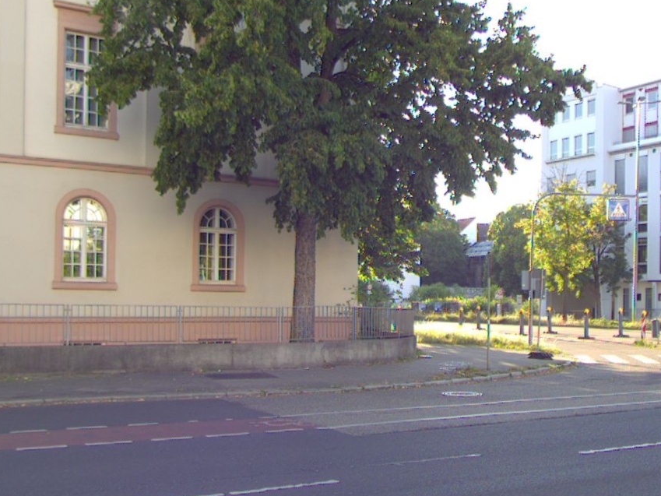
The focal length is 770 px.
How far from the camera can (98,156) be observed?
20.3 meters

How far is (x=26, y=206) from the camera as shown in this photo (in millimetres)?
19336

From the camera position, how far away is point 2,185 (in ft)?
62.8

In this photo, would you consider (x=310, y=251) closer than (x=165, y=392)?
No

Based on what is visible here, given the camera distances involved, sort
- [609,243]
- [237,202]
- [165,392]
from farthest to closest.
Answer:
[609,243] → [237,202] → [165,392]

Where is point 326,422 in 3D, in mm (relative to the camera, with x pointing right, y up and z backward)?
(-48, -2165, -9791)

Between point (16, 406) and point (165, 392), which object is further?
point (165, 392)

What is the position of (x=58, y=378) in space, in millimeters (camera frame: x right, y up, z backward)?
(-4985, -2315, -14180)

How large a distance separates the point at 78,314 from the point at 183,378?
6.17m

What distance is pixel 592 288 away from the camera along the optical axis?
68.6 meters

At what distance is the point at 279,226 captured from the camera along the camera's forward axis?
22.4m

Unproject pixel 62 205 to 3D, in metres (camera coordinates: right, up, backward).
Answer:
(-8.01, 1.20, -23.44)

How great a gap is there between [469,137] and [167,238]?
27.5 feet

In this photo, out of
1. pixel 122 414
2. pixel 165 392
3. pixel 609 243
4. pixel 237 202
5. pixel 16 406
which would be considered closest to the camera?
pixel 122 414

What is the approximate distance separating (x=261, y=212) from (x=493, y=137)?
23.4ft

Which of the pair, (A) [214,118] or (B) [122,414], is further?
(A) [214,118]

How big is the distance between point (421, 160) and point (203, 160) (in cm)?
528

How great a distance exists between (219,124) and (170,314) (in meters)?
6.42

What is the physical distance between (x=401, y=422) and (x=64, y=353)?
28.1 ft

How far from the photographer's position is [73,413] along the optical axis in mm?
10640

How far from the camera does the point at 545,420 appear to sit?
9.75m

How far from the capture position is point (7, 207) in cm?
1918

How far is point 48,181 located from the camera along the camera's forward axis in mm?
19627
